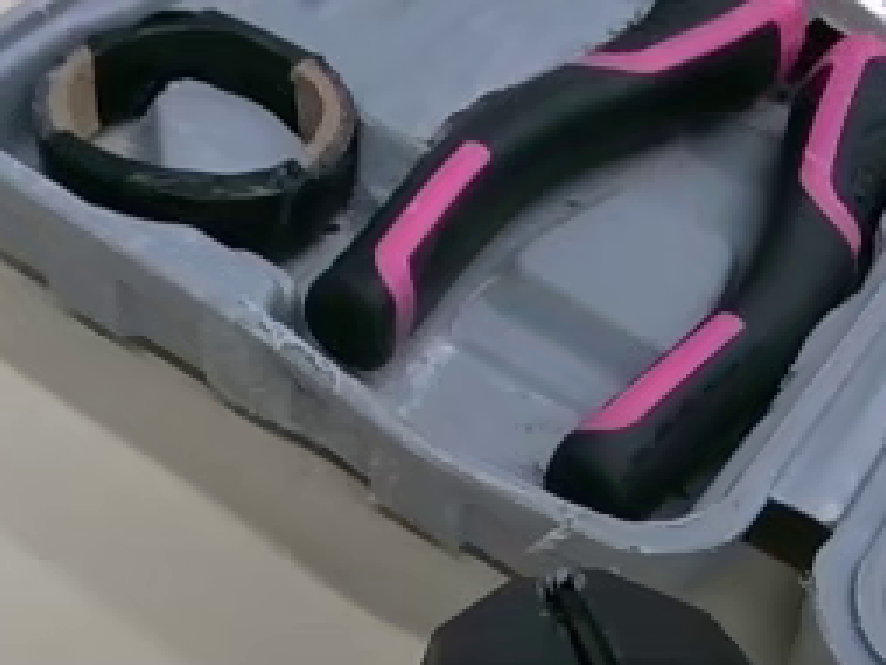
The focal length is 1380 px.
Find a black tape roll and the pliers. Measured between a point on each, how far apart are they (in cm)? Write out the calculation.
Black tape roll: at (267, 208), depth ≈ 17.4 cm
Pliers: at (726, 33), depth ≈ 20.2 cm
Offset across the image ≈ 7.2 cm
Depth offset = 20.2 - 17.4 = 2.8 cm
Distance = sqrt(offset across the image^2 + depth offset^2) = sqrt(7.2^2 + 2.8^2) = 7.7 cm
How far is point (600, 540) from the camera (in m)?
0.15
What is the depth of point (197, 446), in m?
0.17
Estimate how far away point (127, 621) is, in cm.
15.6
